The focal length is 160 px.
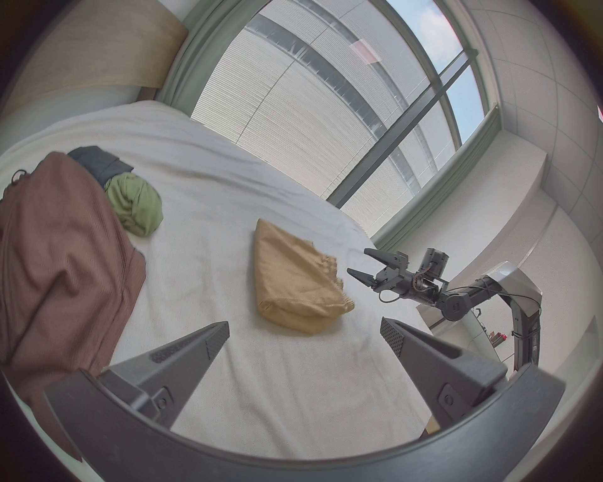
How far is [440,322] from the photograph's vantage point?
5.375ft

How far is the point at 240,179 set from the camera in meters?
0.55

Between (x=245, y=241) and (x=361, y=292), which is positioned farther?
(x=361, y=292)

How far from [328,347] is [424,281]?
257 millimetres

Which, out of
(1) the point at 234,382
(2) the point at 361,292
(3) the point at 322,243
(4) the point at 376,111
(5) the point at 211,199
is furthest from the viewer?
(4) the point at 376,111

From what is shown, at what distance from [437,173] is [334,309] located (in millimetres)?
2031

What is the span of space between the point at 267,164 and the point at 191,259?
0.88 metres

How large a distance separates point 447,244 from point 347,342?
77.46 inches

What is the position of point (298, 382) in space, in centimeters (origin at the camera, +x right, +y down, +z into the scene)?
(-0.4, 22.1, 20.3)

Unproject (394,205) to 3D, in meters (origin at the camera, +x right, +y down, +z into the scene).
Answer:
(1.043, -0.402, 1.655)

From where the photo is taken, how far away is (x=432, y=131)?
114.0 centimetres

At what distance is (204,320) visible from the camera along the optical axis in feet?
0.62

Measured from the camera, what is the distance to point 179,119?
1.918 ft

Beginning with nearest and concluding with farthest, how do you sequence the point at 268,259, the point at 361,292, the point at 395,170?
1. the point at 268,259
2. the point at 361,292
3. the point at 395,170

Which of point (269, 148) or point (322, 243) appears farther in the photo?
point (269, 148)

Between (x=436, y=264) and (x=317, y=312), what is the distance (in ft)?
0.93

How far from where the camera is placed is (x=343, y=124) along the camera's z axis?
1095mm

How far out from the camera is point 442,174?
4.496ft

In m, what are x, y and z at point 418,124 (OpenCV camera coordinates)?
(1.063, -1.063, 1.081)

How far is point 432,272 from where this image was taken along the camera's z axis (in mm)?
300

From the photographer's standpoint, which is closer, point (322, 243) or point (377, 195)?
point (322, 243)

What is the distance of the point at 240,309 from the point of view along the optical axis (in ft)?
0.78

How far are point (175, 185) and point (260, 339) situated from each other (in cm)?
37.7
